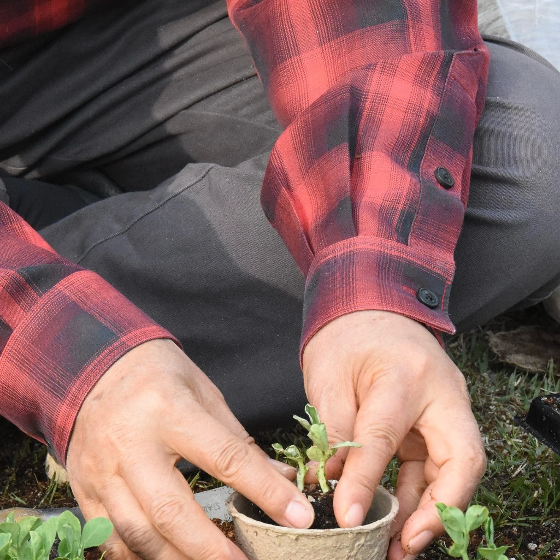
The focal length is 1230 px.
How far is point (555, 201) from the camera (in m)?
0.91
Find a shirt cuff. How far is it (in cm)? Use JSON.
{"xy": [65, 354], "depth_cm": 72.5}
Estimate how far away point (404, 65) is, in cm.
82.6
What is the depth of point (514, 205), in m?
0.90
